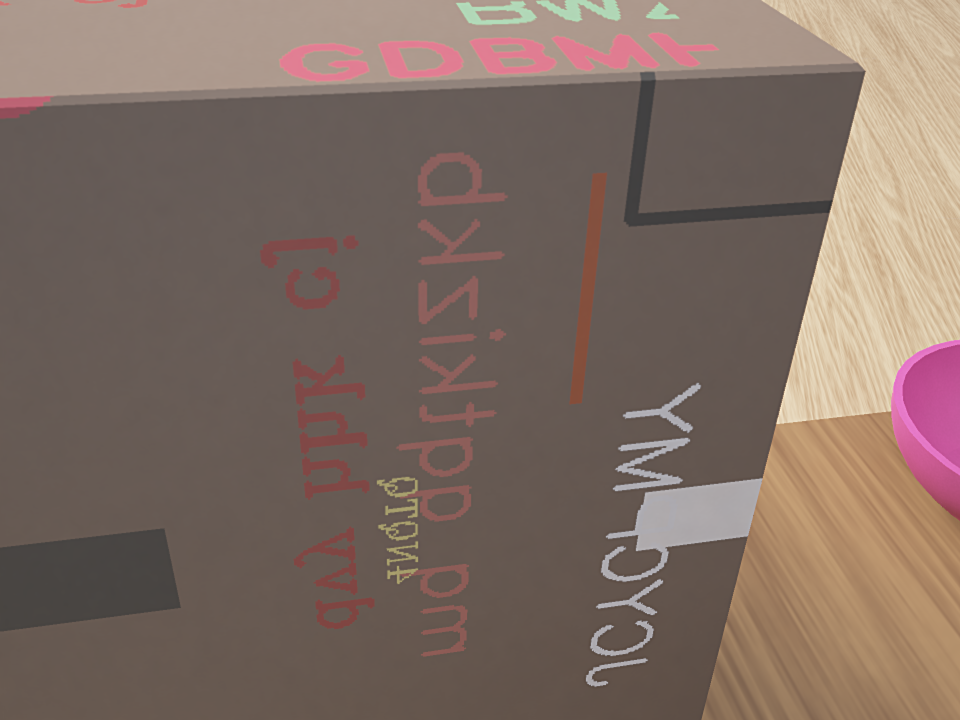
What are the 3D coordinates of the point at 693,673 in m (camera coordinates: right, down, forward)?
(0.041, 0.060, 0.192)

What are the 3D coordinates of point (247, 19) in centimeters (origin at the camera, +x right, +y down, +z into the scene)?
(-3.1, -4.5, 13.3)

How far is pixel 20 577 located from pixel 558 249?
90mm

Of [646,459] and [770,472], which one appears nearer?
[646,459]

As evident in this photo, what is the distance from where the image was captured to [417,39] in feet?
0.421

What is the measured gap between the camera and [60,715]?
0.533 ft

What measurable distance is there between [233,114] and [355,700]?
0.108m

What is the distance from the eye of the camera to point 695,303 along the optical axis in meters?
0.141

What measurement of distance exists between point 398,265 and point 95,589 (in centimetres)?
6.9

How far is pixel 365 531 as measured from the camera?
15.3cm

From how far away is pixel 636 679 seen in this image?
18.9cm

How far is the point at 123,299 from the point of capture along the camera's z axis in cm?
12.3

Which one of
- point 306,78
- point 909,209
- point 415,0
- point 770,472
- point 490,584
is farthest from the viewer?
point 909,209

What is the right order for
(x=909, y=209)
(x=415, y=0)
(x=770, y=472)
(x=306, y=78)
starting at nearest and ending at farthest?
(x=306, y=78) < (x=415, y=0) < (x=770, y=472) < (x=909, y=209)

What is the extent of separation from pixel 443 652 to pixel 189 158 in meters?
0.098

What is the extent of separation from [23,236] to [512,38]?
6.5 centimetres

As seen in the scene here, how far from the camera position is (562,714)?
191 mm

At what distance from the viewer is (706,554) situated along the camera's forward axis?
17.2 centimetres

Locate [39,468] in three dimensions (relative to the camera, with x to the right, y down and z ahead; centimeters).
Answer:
(-5.9, 1.5, 13.4)

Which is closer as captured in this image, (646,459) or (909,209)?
(646,459)

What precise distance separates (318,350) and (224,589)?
46 mm

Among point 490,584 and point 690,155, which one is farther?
point 490,584

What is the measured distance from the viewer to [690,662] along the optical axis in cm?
18.9
